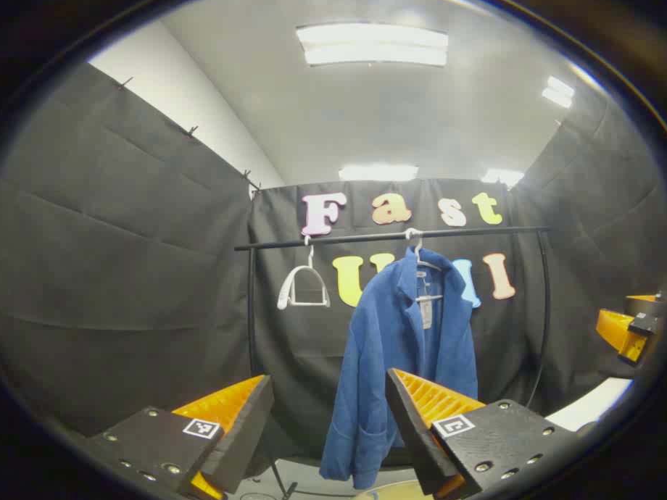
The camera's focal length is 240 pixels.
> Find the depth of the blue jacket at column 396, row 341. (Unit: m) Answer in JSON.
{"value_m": 0.45}
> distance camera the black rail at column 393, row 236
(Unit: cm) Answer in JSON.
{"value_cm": 60}
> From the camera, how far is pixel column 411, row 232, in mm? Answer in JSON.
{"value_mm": 590}
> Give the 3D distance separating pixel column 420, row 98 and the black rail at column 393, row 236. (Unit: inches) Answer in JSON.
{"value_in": 78}
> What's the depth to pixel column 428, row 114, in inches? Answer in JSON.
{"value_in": 70}
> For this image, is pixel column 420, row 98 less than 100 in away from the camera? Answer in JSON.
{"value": true}
